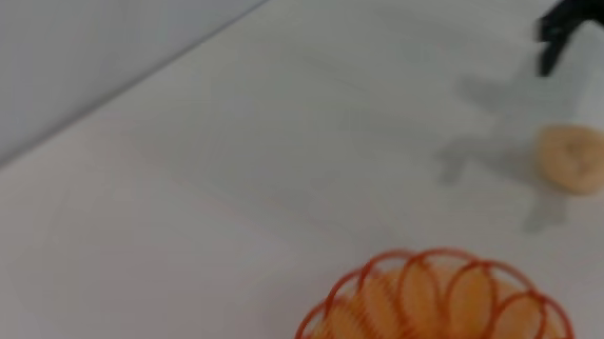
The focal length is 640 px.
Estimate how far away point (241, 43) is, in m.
0.643
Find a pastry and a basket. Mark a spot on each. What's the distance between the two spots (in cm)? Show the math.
Pastry: at (580, 157), depth ≈ 50.1 cm
Basket: at (437, 305), depth ≈ 39.3 cm
Difference in the image plane ≈ 15.6 cm
Depth difference = 50.1 − 39.3 = 10.8 cm
Straight-line distance = √(difference in the image plane² + depth difference²) = √(15.6² + 10.8²) = 19.0 cm
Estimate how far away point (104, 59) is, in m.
0.526
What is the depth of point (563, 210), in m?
0.491
